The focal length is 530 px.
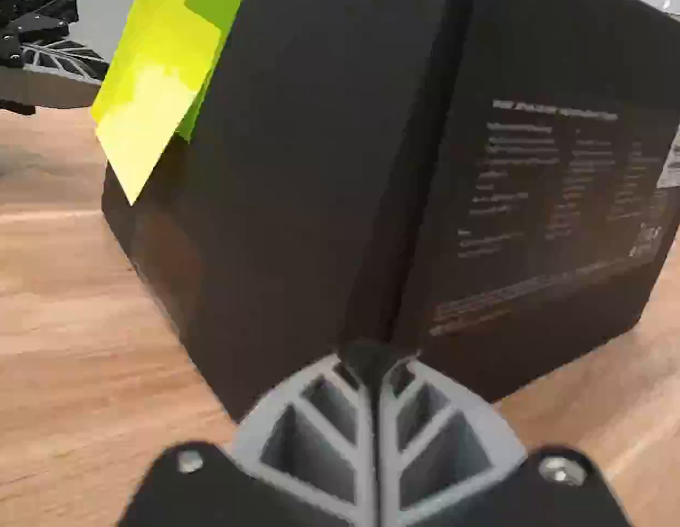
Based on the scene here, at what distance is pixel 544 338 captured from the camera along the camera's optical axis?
21.0cm

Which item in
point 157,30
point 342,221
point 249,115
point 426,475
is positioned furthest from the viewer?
point 157,30

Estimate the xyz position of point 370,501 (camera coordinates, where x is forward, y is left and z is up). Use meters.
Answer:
(0.071, -0.004, -0.032)

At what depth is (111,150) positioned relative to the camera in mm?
238

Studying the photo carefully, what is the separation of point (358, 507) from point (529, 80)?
11.0 centimetres

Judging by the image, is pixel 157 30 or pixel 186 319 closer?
pixel 186 319

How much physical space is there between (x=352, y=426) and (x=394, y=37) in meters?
0.086

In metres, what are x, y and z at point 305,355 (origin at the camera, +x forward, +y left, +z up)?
(0.148, 0.010, -0.025)

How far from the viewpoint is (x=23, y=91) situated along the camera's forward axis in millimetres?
300

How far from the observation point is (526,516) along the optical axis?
0.065 m

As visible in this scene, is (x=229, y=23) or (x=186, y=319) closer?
(x=229, y=23)

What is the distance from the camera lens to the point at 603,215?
0.633 feet

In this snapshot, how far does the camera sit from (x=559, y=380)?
0.229m

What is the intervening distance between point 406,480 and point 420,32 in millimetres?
91

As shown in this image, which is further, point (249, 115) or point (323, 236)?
point (249, 115)

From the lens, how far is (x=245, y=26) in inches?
6.73

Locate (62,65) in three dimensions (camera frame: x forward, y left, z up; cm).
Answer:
(29.9, 16.7, 11.6)

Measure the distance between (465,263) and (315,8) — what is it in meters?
0.084

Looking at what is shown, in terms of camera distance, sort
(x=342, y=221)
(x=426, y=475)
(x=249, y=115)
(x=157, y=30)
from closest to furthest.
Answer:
1. (x=426, y=475)
2. (x=342, y=221)
3. (x=249, y=115)
4. (x=157, y=30)

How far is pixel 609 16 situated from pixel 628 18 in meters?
0.012

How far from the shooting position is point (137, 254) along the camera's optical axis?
0.249 m

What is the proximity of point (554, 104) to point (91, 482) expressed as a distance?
0.168 m

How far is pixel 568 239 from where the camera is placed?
18.3 cm
